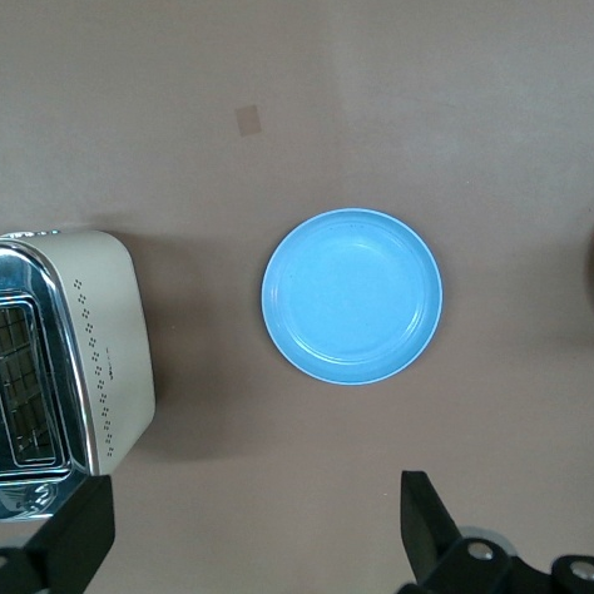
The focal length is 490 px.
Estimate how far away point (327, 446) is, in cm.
59.2
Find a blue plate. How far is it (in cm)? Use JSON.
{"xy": [352, 287], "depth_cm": 54.7}
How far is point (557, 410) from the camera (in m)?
0.571
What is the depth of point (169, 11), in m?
0.512
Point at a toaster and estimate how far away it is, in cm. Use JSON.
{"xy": [45, 302], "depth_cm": 38.8}
